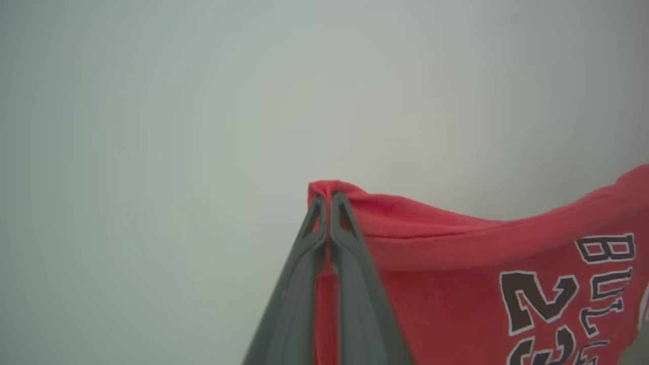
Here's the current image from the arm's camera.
please estimate depth for the surface at column 185, row 305
No need to be exact. Spell it out.
Three hundred sixty-two millimetres
What depth would a depth sensor at the camera report for the surface at column 108, row 252? No need to be exact. Spell it out.
Three hundred twenty-four millimetres
What is the Euclidean distance between the surface at column 225, row 187 and the surface at column 236, row 19? No need to be exact. Spell it out.
Two hundred sixty-eight millimetres
